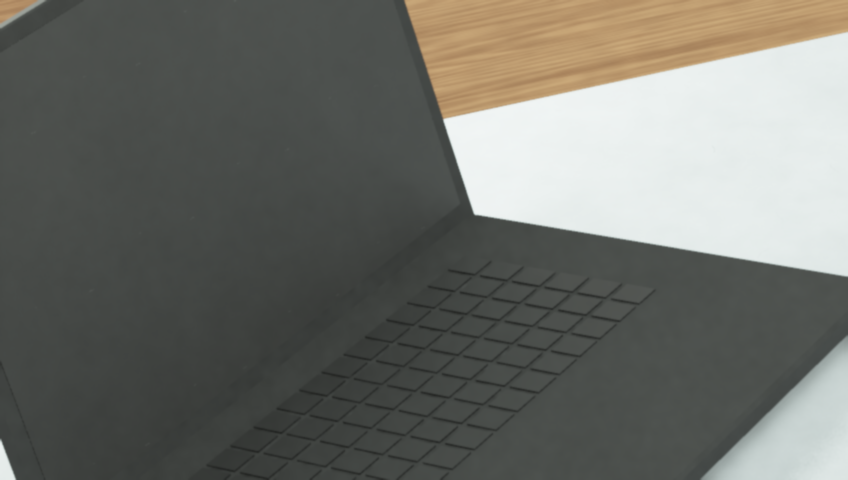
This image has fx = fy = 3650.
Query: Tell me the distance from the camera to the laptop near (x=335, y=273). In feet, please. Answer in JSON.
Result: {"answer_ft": 5.9}
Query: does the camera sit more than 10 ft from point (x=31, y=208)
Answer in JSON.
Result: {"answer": false}
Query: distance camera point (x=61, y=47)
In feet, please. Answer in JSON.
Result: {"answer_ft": 5.4}
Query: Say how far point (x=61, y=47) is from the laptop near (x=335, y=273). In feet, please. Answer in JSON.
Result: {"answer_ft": 0.7}
